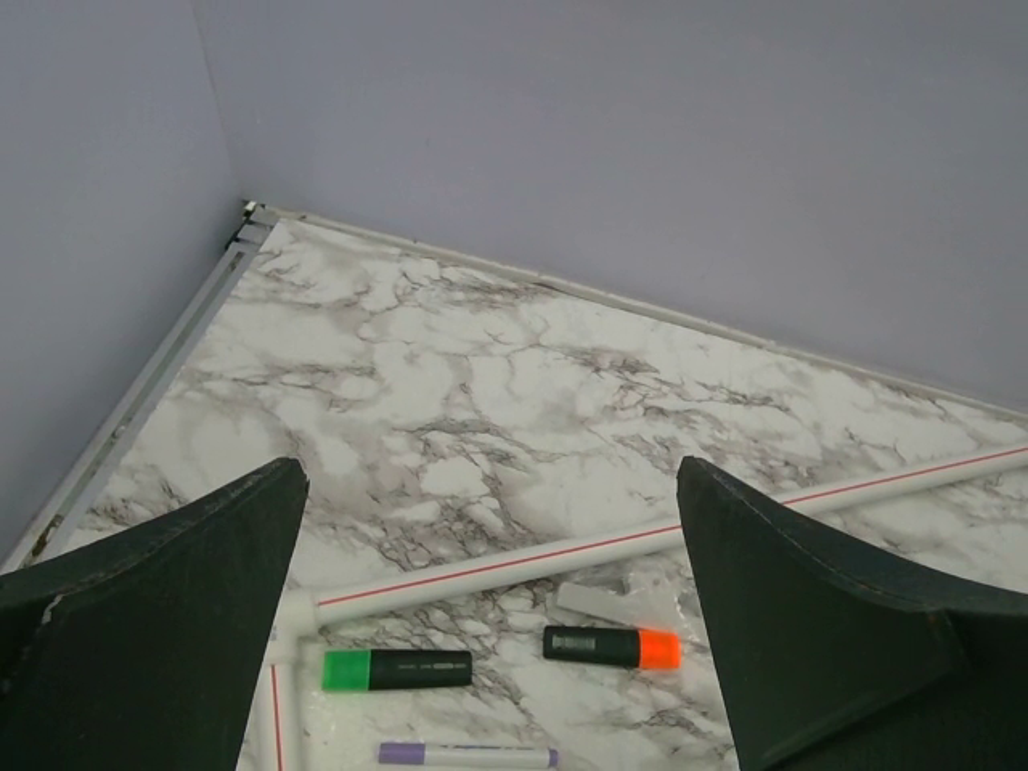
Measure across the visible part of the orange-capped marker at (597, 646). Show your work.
True size ~ 10.6 cm
Edge pixels: (543, 644), (679, 651)
Apparent size = sqrt((679 - 543)**2 + (651 - 644)**2) = 136 px
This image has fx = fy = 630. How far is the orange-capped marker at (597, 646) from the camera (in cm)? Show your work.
Distance = focal length * true size / apparent size = 630 * 10.6 / 136 = 49.1 cm
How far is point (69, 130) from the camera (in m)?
0.45
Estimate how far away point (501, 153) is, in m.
0.59
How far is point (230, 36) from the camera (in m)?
0.56
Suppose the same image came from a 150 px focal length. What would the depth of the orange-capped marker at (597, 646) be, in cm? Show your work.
Distance = focal length * true size / apparent size = 150 * 10.6 / 136 = 11.7 cm
